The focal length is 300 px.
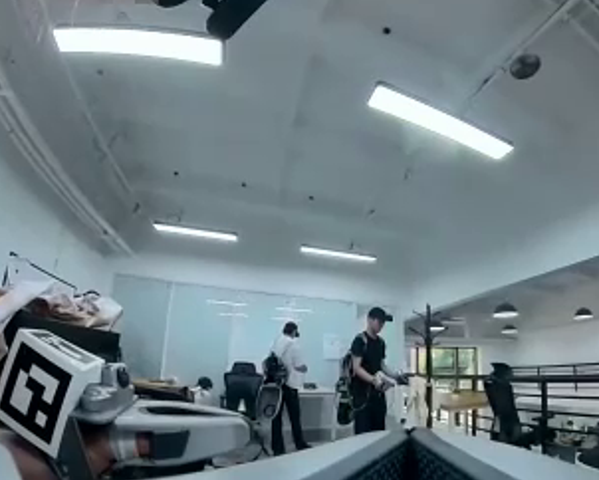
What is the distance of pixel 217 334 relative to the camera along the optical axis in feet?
16.733

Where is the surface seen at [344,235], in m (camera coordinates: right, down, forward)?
(0.802, -0.099, 5.570)

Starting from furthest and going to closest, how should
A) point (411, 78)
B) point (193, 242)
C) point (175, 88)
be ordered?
point (193, 242), point (175, 88), point (411, 78)

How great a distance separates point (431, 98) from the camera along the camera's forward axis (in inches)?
104.28

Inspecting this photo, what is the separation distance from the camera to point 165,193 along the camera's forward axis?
5315 mm

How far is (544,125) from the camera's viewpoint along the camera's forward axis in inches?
94.07

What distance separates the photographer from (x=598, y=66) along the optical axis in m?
1.574

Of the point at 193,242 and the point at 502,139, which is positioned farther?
the point at 193,242

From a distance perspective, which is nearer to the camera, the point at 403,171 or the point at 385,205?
the point at 403,171

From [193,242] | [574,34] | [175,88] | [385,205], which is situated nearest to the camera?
[574,34]

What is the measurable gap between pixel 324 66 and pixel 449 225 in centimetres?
323.8

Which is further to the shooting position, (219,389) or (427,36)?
(219,389)

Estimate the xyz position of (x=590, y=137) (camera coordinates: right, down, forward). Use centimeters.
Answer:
(283.3, -123.1, 207.9)

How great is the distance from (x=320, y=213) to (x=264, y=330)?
2202mm

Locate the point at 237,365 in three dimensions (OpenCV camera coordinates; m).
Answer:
(-0.936, 1.691, 4.118)

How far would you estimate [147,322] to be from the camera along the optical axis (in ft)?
16.753

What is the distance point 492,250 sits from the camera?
133.80 inches

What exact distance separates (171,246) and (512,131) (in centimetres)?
556.1

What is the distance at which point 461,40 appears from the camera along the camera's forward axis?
2.014m

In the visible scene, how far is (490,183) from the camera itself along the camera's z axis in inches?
142.90

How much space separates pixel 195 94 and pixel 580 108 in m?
3.973

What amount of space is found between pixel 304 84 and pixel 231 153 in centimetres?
161.0

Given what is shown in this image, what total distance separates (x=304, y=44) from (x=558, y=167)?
2.914 metres
